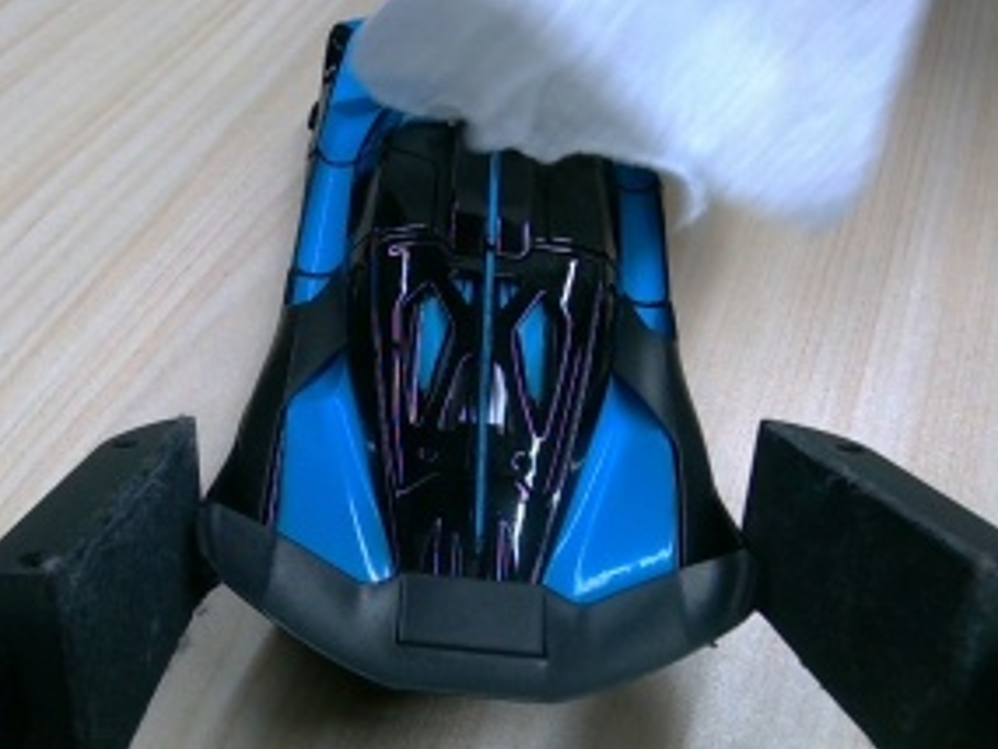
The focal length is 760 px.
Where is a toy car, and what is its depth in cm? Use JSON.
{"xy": [463, 519], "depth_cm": 8.8}
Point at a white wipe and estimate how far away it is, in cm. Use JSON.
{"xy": [572, 82], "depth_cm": 11.7}
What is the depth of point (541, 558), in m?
0.085
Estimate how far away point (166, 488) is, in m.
0.081
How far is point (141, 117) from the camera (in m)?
0.176
